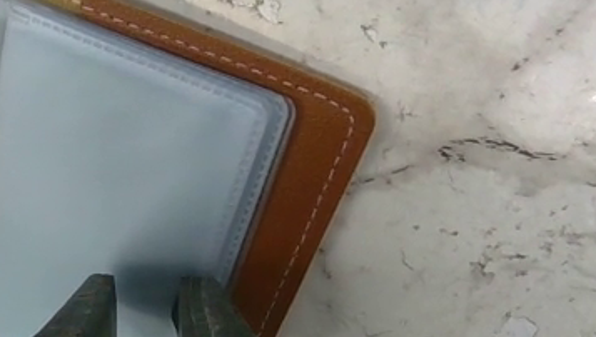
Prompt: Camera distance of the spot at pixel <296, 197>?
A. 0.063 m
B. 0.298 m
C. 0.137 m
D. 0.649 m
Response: C

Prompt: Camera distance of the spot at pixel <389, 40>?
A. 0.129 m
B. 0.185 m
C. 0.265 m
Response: A

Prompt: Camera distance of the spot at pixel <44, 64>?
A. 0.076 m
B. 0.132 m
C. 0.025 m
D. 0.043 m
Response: B

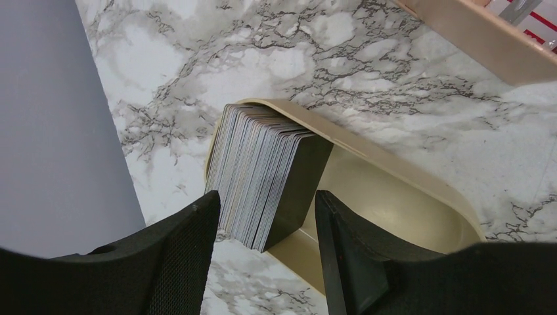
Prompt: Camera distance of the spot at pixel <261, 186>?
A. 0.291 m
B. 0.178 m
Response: B

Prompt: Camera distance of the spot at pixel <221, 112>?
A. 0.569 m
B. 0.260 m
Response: B

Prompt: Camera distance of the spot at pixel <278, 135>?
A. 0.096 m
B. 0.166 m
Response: B

